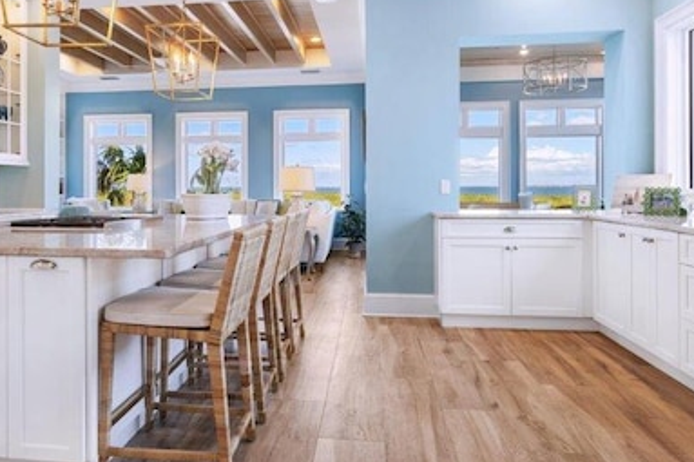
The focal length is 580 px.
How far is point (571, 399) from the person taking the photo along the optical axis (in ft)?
9.73

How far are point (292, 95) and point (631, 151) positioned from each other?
5.91 meters

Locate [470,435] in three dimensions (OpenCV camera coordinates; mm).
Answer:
(501, 843, 2495)

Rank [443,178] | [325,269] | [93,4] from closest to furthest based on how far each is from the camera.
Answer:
[443,178], [93,4], [325,269]

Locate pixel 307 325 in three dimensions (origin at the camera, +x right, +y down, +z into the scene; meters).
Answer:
(-0.32, 0.71, 4.46)

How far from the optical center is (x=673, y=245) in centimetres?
315

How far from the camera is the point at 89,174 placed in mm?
9804

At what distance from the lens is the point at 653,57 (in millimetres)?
4474

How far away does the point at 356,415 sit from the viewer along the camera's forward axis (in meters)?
2.68

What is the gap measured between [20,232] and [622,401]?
2.91m

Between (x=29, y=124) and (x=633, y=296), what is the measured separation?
5.02 meters

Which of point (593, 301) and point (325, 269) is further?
point (325, 269)

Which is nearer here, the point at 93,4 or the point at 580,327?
the point at 580,327

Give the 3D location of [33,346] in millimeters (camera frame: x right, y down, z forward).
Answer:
(-1077, 396, 1927)

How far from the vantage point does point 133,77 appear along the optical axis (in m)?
9.08

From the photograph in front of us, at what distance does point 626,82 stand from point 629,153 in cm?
54

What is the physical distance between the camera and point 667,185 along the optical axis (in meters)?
4.26

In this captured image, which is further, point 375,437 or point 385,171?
point 385,171

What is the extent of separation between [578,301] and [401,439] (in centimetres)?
235

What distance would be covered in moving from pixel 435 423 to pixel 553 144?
689 centimetres

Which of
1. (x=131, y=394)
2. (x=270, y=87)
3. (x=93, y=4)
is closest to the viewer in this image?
(x=131, y=394)

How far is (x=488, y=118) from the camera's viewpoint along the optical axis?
867cm

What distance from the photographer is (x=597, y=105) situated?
859cm
